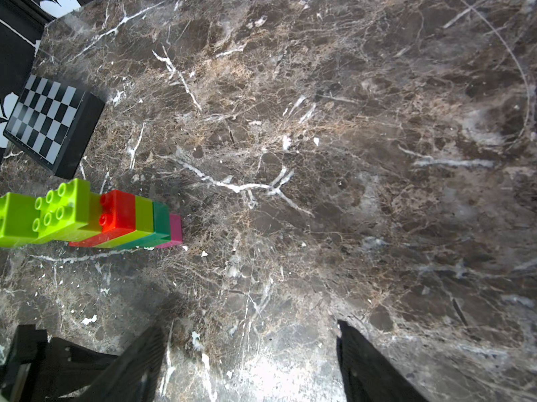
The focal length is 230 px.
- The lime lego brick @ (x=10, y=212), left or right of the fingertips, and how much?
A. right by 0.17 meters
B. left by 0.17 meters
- B
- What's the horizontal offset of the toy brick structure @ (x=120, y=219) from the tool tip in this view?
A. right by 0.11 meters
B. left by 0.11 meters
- B
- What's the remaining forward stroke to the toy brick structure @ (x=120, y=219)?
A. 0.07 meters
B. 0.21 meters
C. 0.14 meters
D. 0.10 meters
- D
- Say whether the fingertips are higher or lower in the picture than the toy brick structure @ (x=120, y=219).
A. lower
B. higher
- A
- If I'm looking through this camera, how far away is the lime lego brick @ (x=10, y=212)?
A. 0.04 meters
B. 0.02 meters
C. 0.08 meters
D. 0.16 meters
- D
